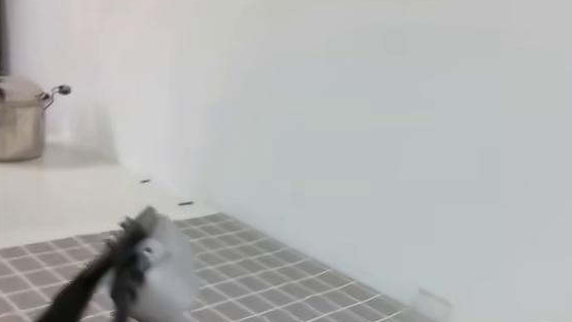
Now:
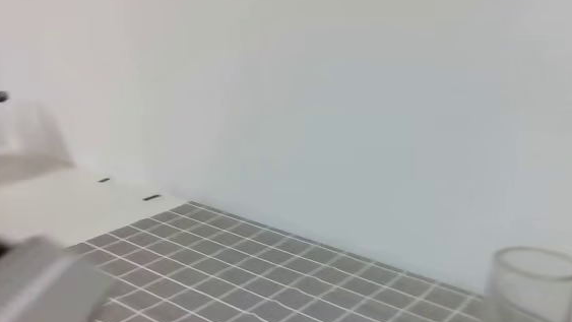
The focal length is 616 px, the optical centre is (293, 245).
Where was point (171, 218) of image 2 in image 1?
[200, 224]
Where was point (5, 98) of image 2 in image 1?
[68, 91]
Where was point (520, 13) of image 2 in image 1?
[548, 89]
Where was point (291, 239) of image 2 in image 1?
[306, 260]
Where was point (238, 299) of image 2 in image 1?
[252, 302]
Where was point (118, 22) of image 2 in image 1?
[186, 41]
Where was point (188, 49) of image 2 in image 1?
[245, 74]
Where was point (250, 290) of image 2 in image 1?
[265, 297]
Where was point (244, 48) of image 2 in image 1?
[296, 81]
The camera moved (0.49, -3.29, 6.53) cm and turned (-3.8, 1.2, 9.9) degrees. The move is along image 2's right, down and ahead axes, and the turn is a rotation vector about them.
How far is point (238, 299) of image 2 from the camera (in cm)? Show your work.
Same point in image 1: (252, 302)
Lens distortion: small
Corrected for the turn = (252, 302) rotated by (3.8, -1.2, -9.9) degrees = (246, 269)
Parallax in y = 269 − 299 = -30 px
Pixels from centre = 269 − 245 = 24 px
Depth = (focal length × move down − pixels from centre × move ahead) / parallax = (616 × (-3.29) − 24 × 6.53) / (-30) = (-2026.64 − 156.72) / (-30) = -2183.36 / (-30) = 72.8 cm
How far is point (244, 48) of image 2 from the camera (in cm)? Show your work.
Same point in image 1: (296, 81)
Lens distortion: small
Corrected for the turn = (296, 81) rotated by (3.8, -1.2, -9.9) degrees = (251, 40)
Parallax in y = 40 − 48 = -8 px, too small to triangulate
Depth ≈ 86.9 cm
